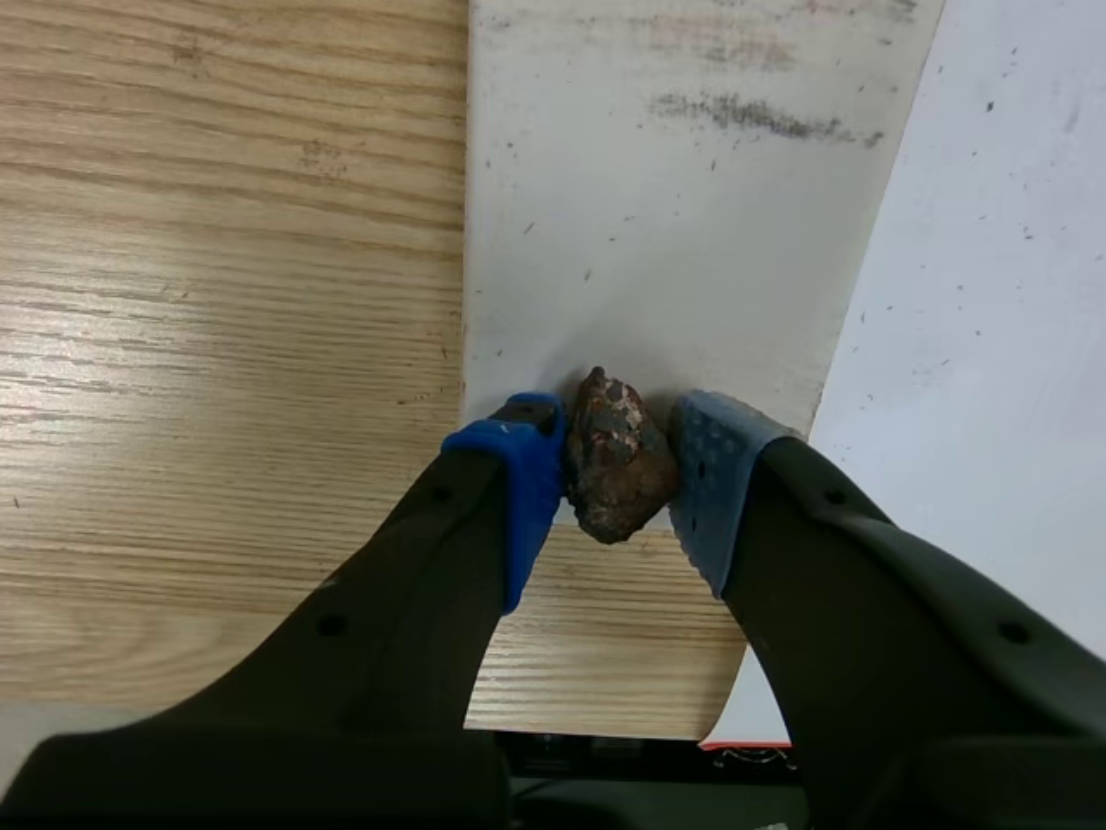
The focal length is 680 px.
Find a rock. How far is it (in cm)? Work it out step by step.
Location: (619, 462)
Endpoints: (565, 483), (656, 423)
Size in pixels = √((656 − 565)² + (483 − 423)²) = 109 px
True size ≈ 2.1 cm
Distance from the camera = focal length × true size / size in pixels = 680 × 2.1 / 109 = 13.1 cm
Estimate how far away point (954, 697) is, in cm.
7.1
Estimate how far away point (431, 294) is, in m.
0.12
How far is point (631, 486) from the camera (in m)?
0.13
